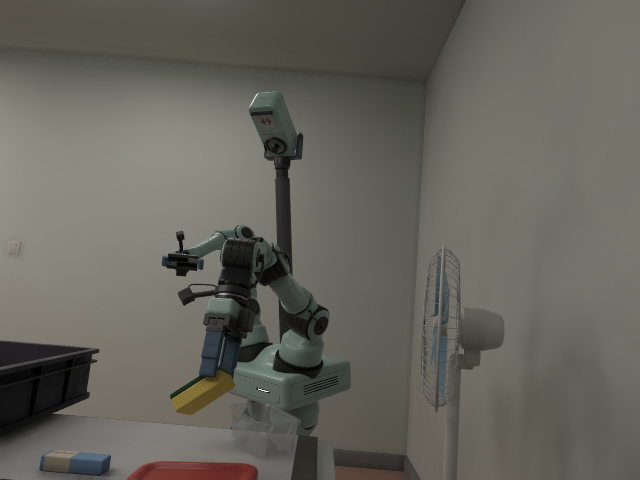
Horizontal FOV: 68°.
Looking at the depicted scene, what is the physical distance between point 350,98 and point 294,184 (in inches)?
29.94

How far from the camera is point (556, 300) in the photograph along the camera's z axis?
51.05 inches

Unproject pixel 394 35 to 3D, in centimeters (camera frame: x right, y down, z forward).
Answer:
(45.9, -126.0, 290.4)

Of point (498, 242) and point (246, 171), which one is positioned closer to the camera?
point (498, 242)

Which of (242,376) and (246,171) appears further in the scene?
(246,171)

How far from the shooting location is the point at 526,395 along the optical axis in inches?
56.32

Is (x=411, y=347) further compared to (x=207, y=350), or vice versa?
(x=411, y=347)

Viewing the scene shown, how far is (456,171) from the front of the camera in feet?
7.997

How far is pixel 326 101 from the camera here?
3435 mm

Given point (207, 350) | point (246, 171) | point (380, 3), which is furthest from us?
point (246, 171)

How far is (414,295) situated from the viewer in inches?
127.48

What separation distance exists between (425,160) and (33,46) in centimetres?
293.5

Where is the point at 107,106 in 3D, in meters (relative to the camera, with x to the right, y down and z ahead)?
(-1.545, -0.971, 3.428)

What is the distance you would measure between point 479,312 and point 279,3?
225.3 cm

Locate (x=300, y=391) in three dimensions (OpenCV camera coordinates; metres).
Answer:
(-0.058, 0.451, 1.405)

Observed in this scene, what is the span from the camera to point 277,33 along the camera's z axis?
2.988m

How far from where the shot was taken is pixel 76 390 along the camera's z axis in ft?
3.491

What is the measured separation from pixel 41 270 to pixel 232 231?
2140 mm

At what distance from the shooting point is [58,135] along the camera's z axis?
3.396 m

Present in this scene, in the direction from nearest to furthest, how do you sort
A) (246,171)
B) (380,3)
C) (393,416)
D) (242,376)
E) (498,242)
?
1. (242,376)
2. (498,242)
3. (380,3)
4. (393,416)
5. (246,171)

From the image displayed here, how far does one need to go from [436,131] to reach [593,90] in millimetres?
1822

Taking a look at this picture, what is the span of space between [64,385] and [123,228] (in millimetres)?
2475

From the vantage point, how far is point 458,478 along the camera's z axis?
2.002m
